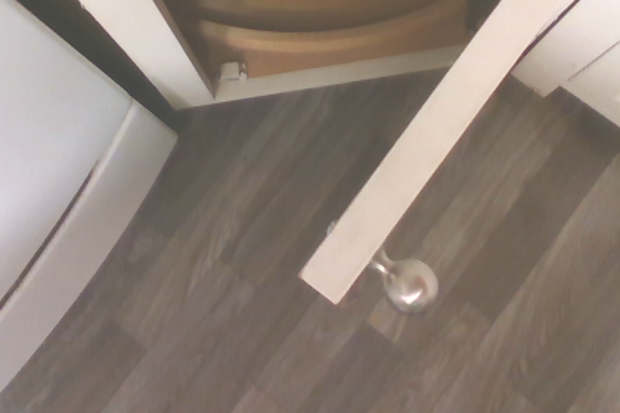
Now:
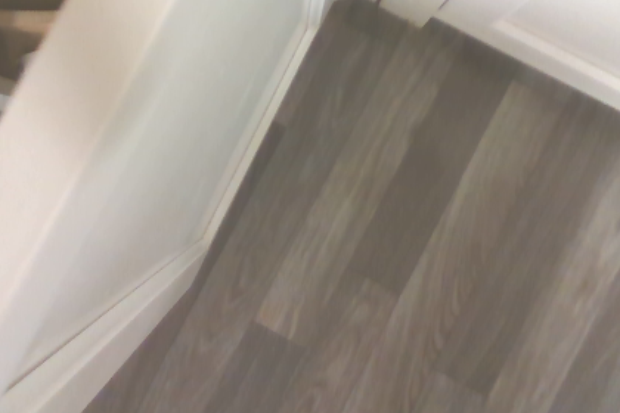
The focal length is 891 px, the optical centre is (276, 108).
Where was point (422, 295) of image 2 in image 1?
[514, 324]
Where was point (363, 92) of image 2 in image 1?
[487, 142]
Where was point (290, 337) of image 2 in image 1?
[394, 340]
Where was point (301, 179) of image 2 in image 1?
[423, 207]
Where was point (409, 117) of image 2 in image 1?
[523, 170]
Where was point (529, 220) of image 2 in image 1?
[616, 275]
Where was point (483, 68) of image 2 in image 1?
[592, 139]
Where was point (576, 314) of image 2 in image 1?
out of view
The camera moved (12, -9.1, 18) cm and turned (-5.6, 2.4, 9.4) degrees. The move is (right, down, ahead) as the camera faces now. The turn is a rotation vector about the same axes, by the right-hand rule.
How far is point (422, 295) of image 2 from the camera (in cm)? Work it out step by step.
In image 1: (514, 324)
Lens distortion: small
With the camera's turn undone = (514, 324) rotated by (5.6, -2.4, -9.4) degrees = (495, 195)
Shift in y = 195 − 295 = -100 px
Pixels from centre = 195 − 108 = 87 px
Depth = (focal length × move down − pixels from centre × move ahead) / shift = (891 × (-9.1) − 87 × 18) / (-100) = (-8108.1 − 1566) / (-100) = -9674.1 / (-100) = 96.7 cm
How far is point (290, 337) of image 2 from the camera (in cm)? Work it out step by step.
In image 1: (394, 340)
Lens distortion: small
With the camera's turn undone = (394, 340) rotated by (5.6, -2.4, -9.4) degrees = (383, 230)
Shift in y = 230 − 337 = -107 px
Pixels from centre = 230 − 108 = 122 px
Depth = (focal length × move down − pixels from centre × move ahead) / shift = (891 × (-9.1) − 122 × 18) / (-107) = (-8108.1 − 2196) / (-107) = -10304.1 / (-107) = 96.3 cm
